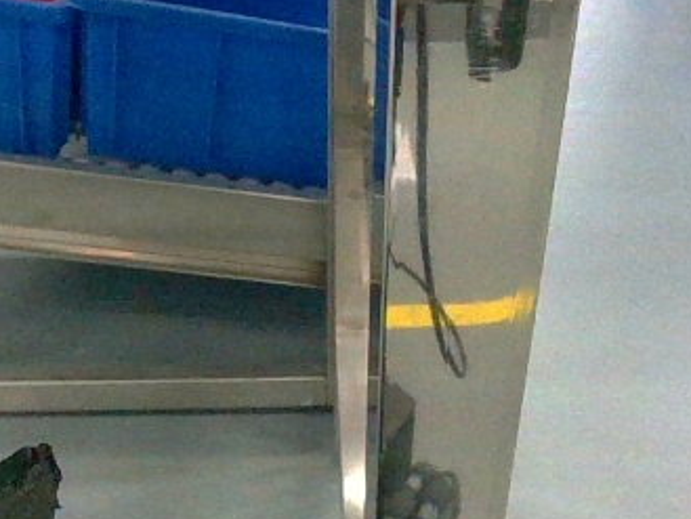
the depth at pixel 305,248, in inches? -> approx. 35.4 in
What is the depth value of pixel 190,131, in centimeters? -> approx. 87.8 cm
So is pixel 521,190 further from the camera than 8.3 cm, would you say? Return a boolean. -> true
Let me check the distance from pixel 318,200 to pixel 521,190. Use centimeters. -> approx. 67.7 cm
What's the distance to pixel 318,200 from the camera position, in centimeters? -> approx. 87.3 cm
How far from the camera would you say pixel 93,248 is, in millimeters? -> approx. 885 mm
